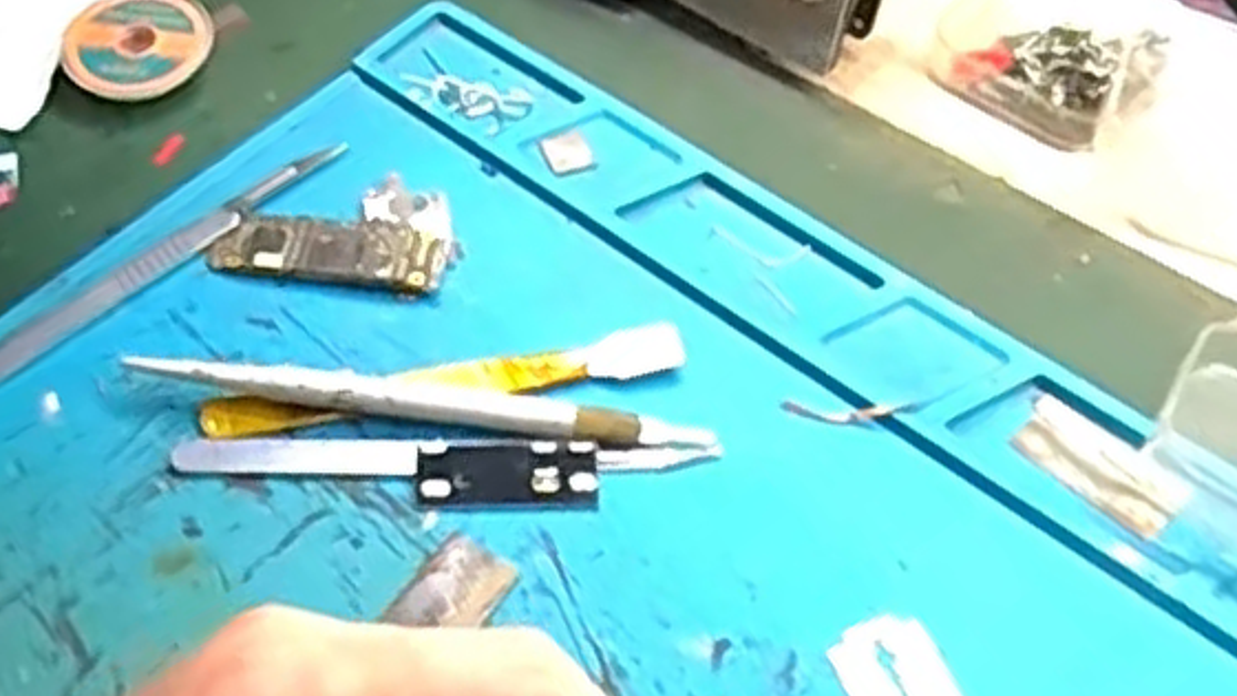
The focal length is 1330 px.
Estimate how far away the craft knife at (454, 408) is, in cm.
32.7
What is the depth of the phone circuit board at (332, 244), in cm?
36.5
